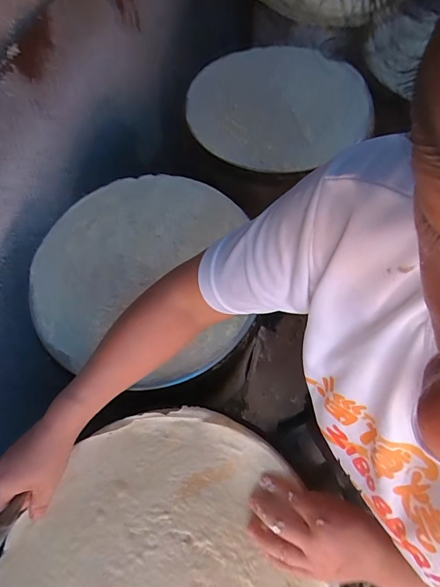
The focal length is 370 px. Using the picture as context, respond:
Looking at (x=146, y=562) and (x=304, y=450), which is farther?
(x=304, y=450)

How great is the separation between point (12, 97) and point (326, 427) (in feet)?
2.47

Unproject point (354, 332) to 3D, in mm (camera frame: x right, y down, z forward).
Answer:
(102, 30, 279)

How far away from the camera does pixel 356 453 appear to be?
33.6cm

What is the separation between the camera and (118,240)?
2.031 feet

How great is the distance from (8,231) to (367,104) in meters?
0.74

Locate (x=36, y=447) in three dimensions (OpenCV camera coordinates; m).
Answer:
(-0.197, 0.164, 0.394)

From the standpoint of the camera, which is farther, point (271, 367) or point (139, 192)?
point (271, 367)

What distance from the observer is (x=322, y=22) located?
91.7cm

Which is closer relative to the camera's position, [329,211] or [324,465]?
[329,211]

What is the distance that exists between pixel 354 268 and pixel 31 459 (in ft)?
1.24

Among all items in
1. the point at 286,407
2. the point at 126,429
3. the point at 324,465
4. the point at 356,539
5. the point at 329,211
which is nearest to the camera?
the point at 329,211

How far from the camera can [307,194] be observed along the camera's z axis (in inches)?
10.28

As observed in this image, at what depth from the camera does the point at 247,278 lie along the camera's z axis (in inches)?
12.45

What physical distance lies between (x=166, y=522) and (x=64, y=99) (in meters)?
0.86

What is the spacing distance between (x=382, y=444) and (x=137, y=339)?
0.25 metres

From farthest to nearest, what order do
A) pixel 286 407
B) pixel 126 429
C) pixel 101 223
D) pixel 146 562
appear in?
pixel 286 407 → pixel 101 223 → pixel 126 429 → pixel 146 562

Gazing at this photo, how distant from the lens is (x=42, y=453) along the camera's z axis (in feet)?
1.29

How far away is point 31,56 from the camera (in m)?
0.72

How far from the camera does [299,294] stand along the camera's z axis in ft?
0.98

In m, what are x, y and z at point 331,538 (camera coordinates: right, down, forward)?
(0.113, 0.249, 0.375)

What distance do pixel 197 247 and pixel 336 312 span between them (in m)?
0.36

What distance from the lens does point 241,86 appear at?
2.489 feet
